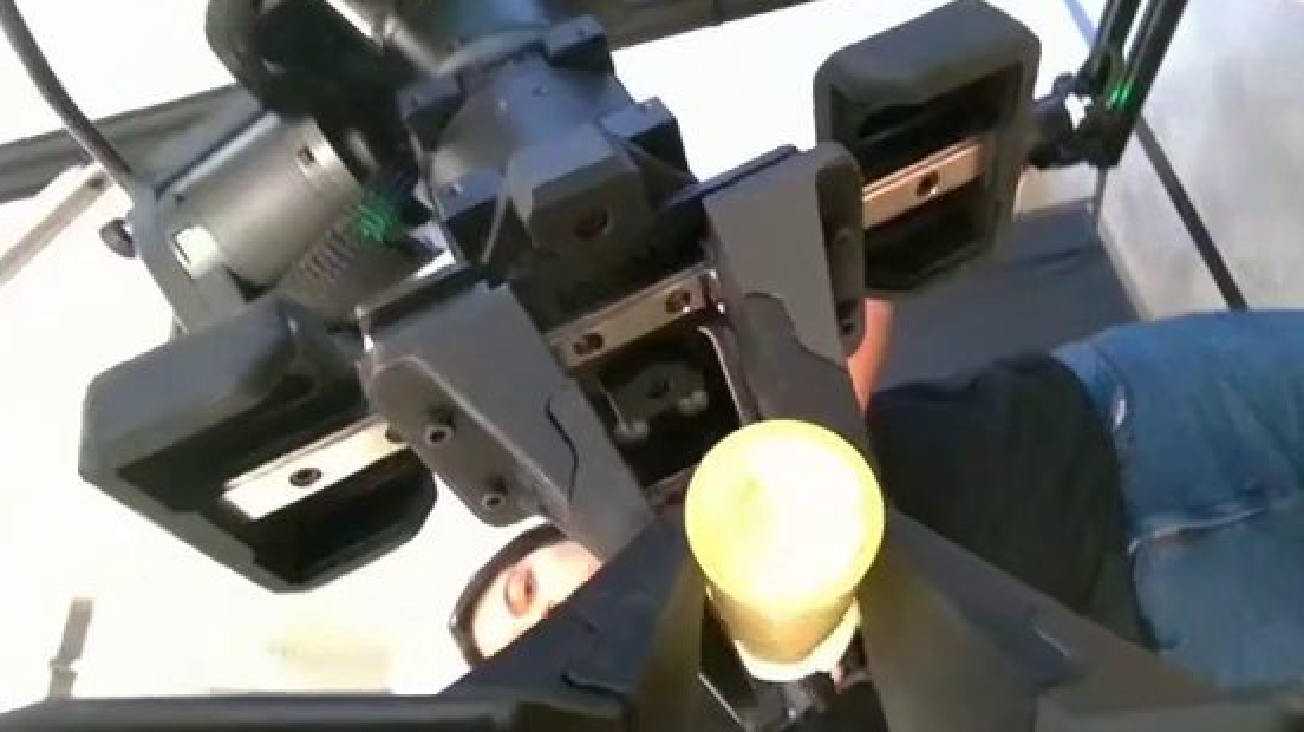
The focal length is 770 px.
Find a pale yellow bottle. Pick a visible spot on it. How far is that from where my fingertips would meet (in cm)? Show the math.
Where the fingertips would meet: at (790, 534), depth ≈ 10.9 cm
Pale yellow bottle: at (783, 494), depth ≈ 8.8 cm
Ahead = object depth - fingertip depth = 8.8 - 10.9 = -2.1 cm
Right of the fingertips ≈ -0.3 cm
Down from the fingertips ≈ -0.8 cm
Straight-line distance = sqrt(ahead^2 + right^2 + down^2) = sqrt((-2.1)^2 + (-0.3)^2 + (-0.8)^2) = 2.3 cm
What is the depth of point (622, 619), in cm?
7.1
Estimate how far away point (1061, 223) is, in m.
2.641
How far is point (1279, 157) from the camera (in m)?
1.653
